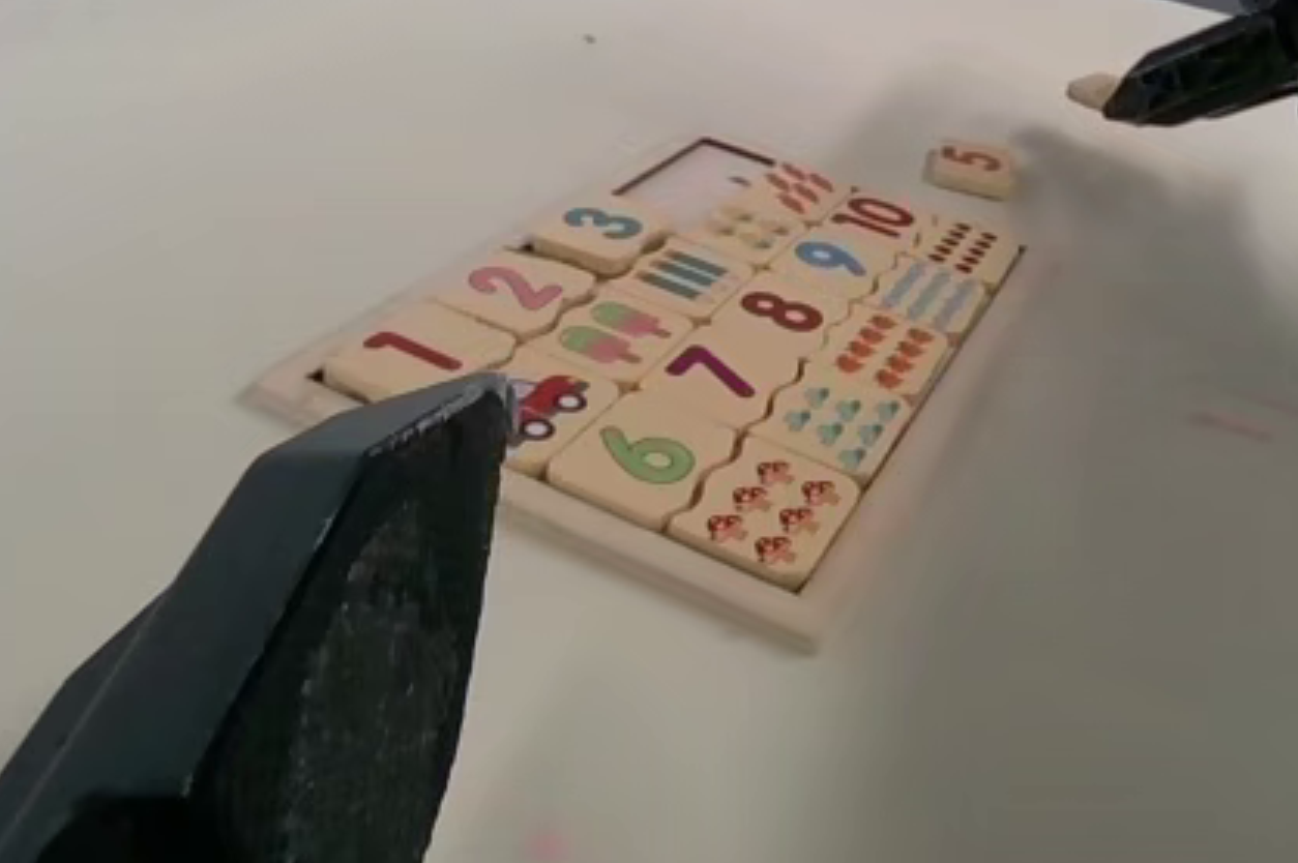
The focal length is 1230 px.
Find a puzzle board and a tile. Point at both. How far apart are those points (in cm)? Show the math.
Puzzle board: pixel (743, 343), depth ≈ 29.2 cm
Tile: pixel (641, 460), depth ≈ 24.6 cm
Offset in the image plane ≈ 2.8 cm
Depth offset = 29.2 - 24.6 = 4.6 cm
Distance = sqrt(offset in the image plane^2 + depth offset^2) = sqrt(2.8^2 + 4.6^2) = 5.4 cm
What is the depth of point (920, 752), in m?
0.198
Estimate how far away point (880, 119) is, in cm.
46.0
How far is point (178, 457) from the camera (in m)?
0.223
